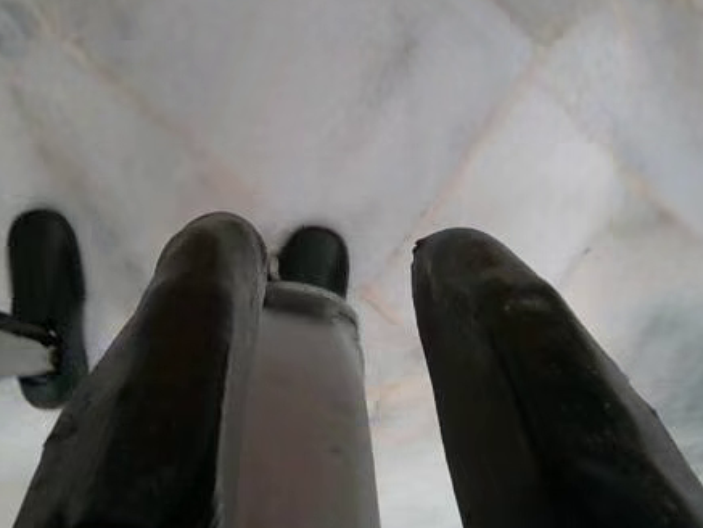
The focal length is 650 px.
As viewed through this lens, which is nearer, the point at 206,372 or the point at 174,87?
the point at 206,372

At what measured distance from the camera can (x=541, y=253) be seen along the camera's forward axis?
631mm

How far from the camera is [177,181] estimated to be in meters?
0.611

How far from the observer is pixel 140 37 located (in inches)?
23.12

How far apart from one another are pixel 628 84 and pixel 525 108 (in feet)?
0.326

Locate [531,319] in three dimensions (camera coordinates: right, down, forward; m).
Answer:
(0.019, 0.006, 0.072)

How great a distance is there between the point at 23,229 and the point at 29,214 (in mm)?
16

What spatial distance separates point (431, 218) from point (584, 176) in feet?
0.491

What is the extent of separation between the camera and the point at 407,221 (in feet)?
2.035

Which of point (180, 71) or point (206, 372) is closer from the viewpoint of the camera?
point (206, 372)

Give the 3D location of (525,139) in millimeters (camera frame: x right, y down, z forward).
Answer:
(162, -118, 616)

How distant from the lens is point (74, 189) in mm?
608

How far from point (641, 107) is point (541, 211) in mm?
136

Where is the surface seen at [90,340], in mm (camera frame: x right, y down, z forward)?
(-263, 77, 636)

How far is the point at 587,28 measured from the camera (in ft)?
1.985

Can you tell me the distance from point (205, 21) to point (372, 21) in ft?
0.521

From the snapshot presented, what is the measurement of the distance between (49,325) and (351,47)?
0.382 metres

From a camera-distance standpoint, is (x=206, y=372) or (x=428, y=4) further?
(x=428, y=4)

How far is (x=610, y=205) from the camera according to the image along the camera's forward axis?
24.72 inches

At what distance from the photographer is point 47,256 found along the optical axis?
59.0cm

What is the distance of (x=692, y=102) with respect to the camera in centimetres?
62.2
